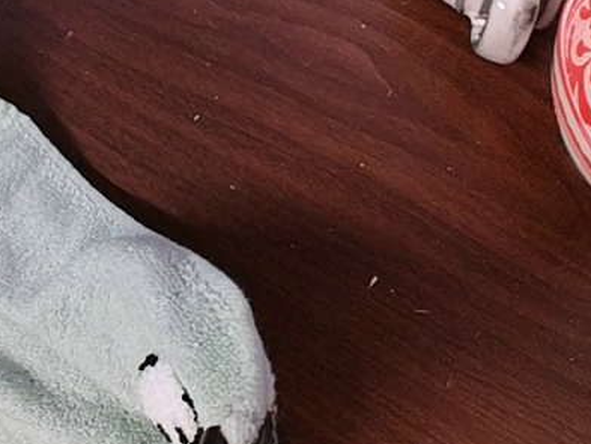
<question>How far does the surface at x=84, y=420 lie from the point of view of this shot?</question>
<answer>19.1 centimeters.</answer>
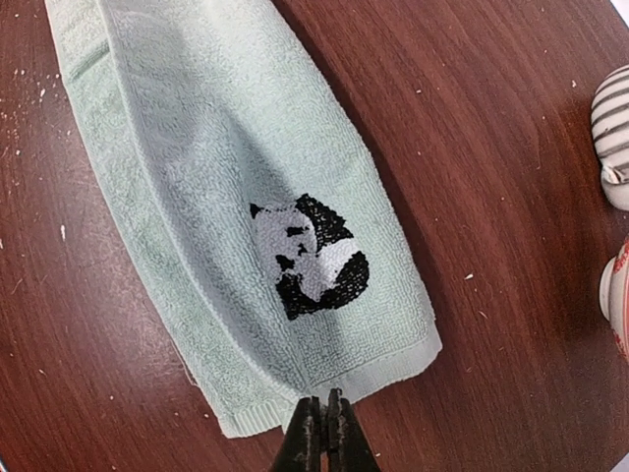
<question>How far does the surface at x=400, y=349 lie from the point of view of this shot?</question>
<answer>14.1 centimeters.</answer>
